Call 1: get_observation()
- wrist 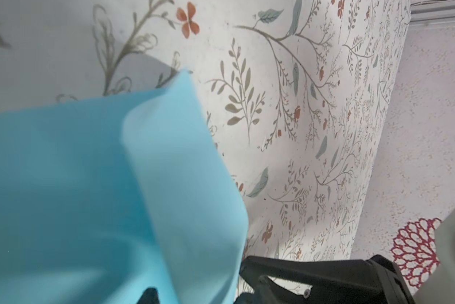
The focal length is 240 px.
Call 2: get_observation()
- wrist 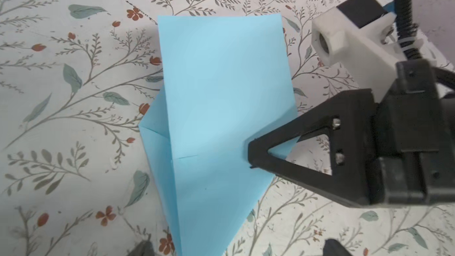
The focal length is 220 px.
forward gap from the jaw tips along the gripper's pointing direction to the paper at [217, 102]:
10.3 cm
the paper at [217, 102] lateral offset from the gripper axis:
left: 1.7 cm
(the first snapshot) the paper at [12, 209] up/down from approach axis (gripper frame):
up: 4.7 cm
